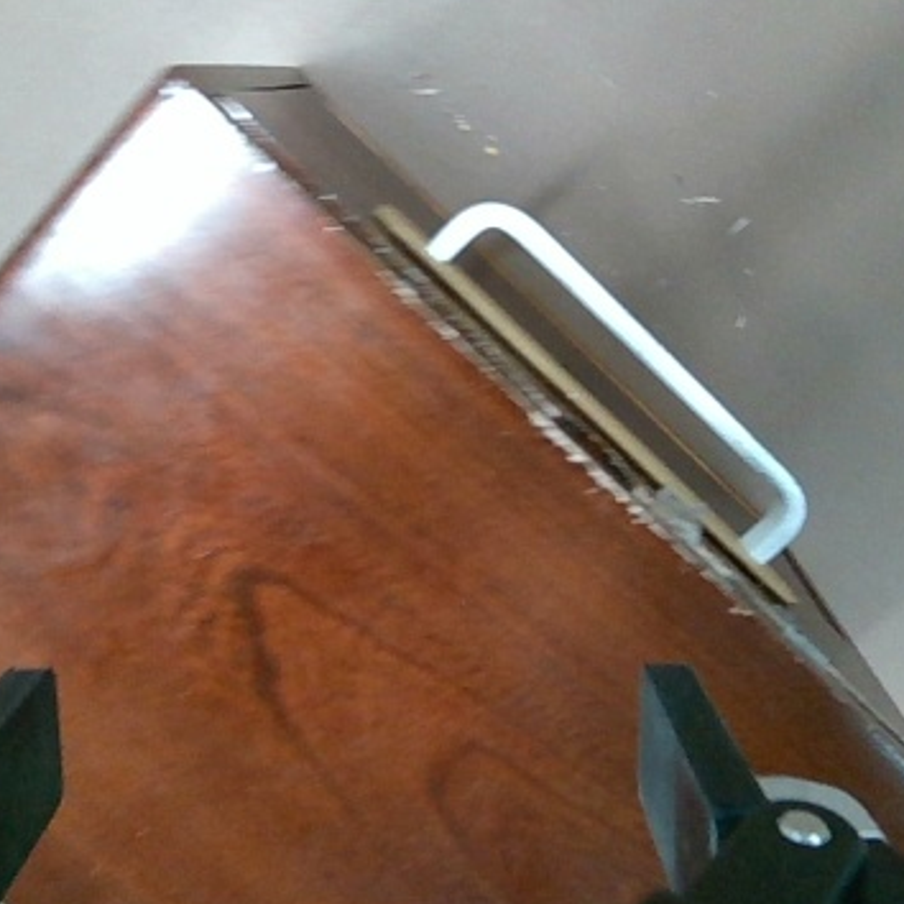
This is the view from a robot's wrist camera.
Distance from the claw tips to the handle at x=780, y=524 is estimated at 23.6cm.
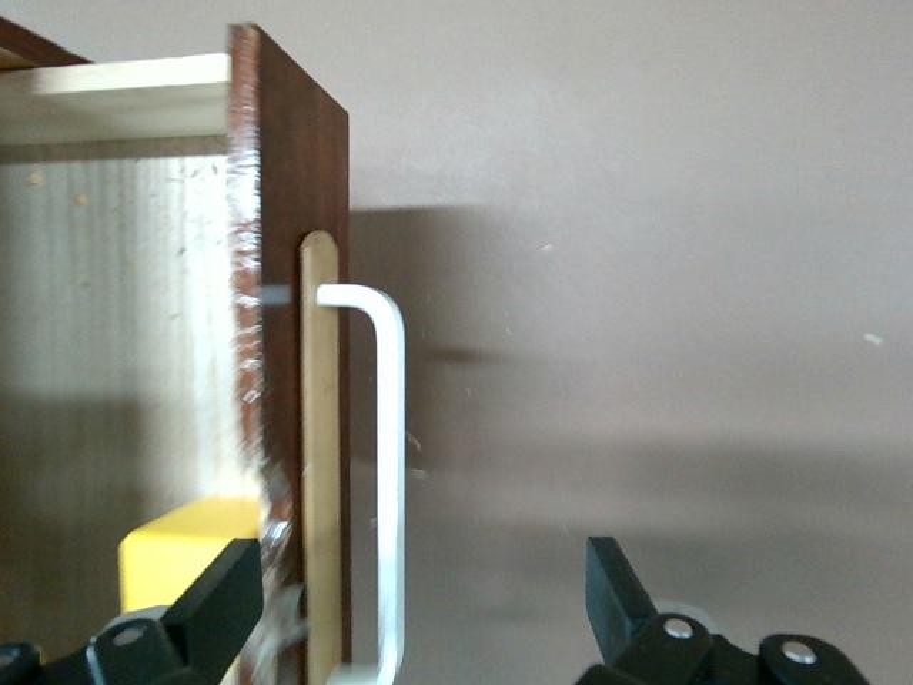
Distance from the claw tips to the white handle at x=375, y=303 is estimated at 8.3cm.
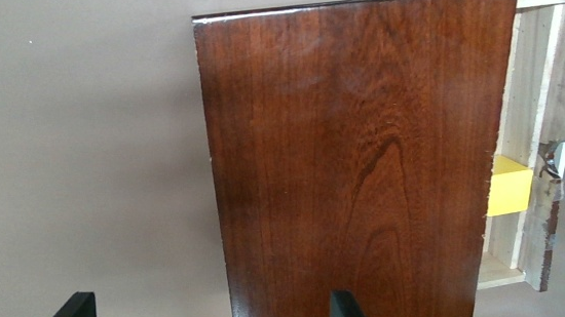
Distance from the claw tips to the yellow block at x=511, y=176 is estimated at 38.9cm.
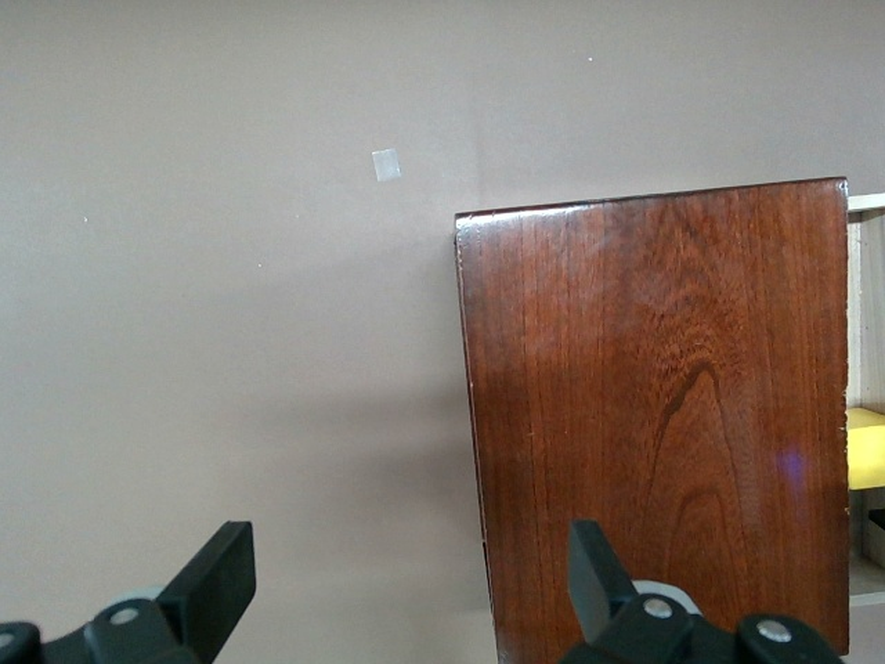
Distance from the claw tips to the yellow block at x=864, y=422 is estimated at 42.2cm.
